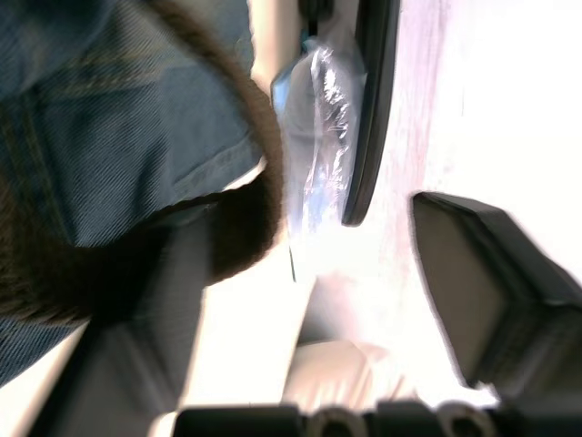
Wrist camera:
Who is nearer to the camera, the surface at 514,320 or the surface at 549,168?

the surface at 514,320

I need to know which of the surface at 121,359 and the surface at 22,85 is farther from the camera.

the surface at 22,85

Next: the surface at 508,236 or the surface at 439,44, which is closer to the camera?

the surface at 508,236

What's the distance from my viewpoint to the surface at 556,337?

about 6.3 cm

